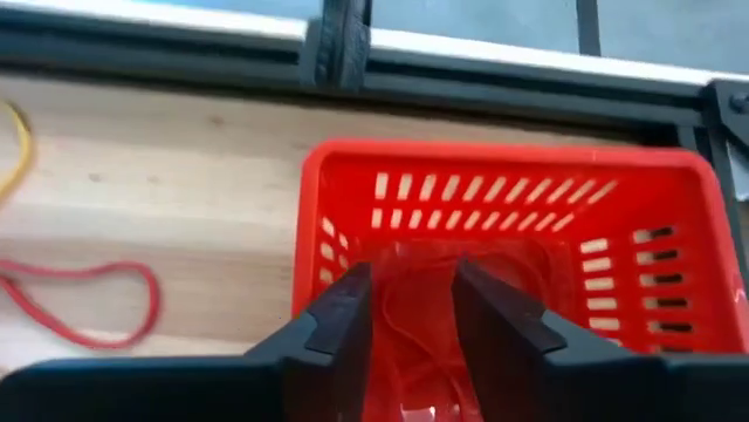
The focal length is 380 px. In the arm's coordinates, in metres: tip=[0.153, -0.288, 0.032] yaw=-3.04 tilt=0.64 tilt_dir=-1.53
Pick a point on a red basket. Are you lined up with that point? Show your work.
Red basket: at (623, 204)
Spot straight below the gripper: (405, 285)
Offset right in the image ≈ 0.069 m
Offset up in the image ≈ 0.023 m
Image right, in the arm's axes = (cos(yaw), sin(yaw)) = (cos(-3.04), sin(-3.04)) = (-0.995, -0.101)
Image up, in the arm's axes = (-sin(yaw), cos(yaw)) = (0.101, -0.995)
Move = offset right * image right + offset up * image up = 0.069 * (-0.995, -0.101) + 0.023 * (0.101, -0.995) = (-0.066, -0.030) m
New position = tip + move = (0.153, -0.288) + (-0.066, -0.030) = (0.087, -0.318) m
Length of the move = sqrt((-0.066)^2 + (-0.030)^2) = 0.072 m
Lined up (within 0.02 m)? 0.072 >= 0.02, so no
